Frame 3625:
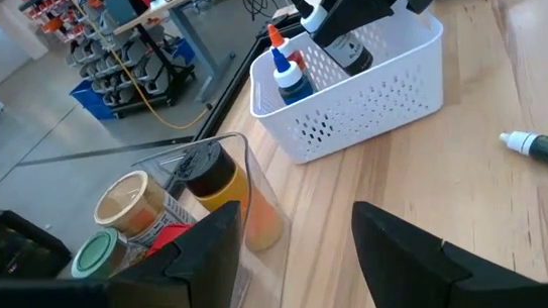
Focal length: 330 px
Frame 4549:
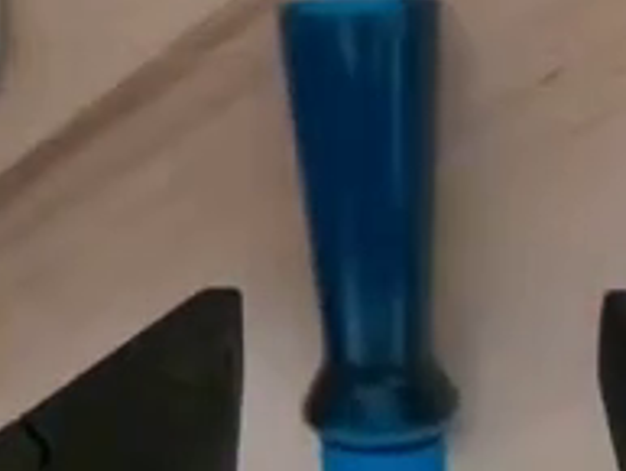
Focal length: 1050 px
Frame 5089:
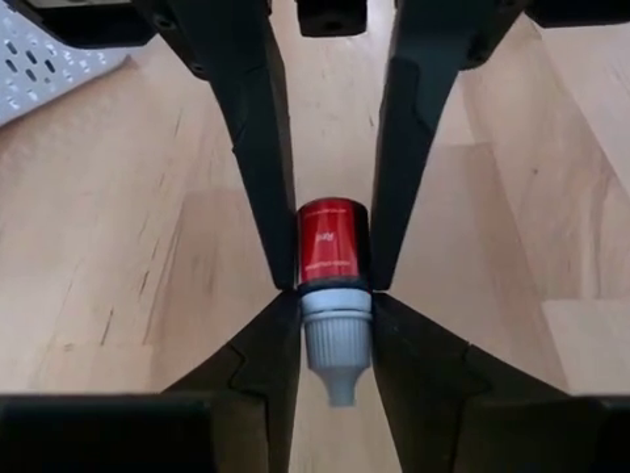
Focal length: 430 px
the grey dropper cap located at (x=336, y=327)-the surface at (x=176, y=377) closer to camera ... The grey dropper cap located at (x=336, y=327).
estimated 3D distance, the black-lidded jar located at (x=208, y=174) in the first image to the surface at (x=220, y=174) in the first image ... 10 millimeters.
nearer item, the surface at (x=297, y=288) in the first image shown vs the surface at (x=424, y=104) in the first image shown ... The surface at (x=297, y=288) in the first image shown.
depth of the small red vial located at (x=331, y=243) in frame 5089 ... 101 millimeters.
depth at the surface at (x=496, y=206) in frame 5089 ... 177 millimeters.
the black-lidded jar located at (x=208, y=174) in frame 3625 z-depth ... 252 millimeters.
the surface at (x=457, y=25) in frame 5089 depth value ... 92 millimeters.
